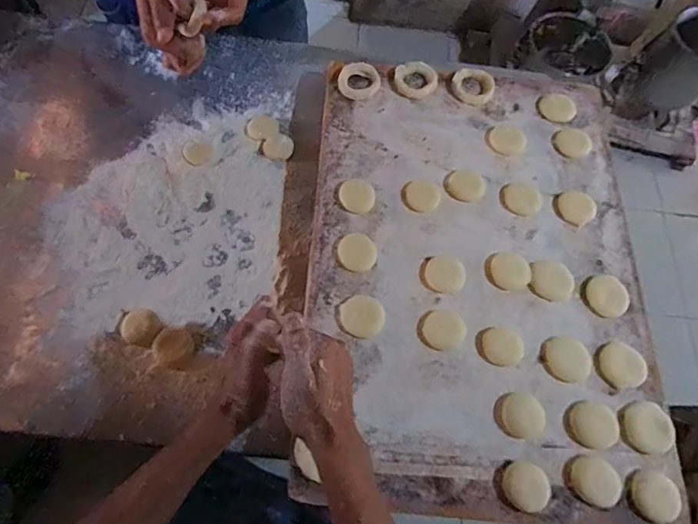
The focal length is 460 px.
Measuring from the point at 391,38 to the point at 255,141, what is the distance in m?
1.465

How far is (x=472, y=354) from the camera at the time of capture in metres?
0.568

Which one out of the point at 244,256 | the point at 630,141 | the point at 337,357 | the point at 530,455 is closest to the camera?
the point at 337,357

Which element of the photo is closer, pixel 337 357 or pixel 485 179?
pixel 337 357

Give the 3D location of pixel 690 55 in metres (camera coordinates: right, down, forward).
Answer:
(1.124, -0.692, 1.565)

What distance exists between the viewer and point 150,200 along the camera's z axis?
62.2 cm

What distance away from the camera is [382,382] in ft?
1.801

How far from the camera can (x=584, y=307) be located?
0.599 m

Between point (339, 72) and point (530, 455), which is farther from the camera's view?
point (339, 72)

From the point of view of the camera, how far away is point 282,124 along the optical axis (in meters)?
0.698

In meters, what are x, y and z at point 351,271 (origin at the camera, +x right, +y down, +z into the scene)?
(0.001, 0.010, 0.582)

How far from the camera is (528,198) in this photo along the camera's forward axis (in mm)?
642

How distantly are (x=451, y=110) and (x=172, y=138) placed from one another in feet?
1.378

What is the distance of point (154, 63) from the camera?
69.7 centimetres

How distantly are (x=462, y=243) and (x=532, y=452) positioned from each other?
244 millimetres

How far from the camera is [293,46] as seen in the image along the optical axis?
0.742 meters

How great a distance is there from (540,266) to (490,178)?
0.438 feet

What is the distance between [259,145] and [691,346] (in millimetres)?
1668

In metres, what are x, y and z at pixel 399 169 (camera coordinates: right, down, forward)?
(0.068, -0.131, 0.638)

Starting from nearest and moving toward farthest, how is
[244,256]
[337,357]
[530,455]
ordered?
[337,357]
[530,455]
[244,256]

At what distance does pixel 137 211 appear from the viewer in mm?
617

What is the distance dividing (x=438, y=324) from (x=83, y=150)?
21.91 inches

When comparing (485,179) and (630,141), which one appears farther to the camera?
(630,141)
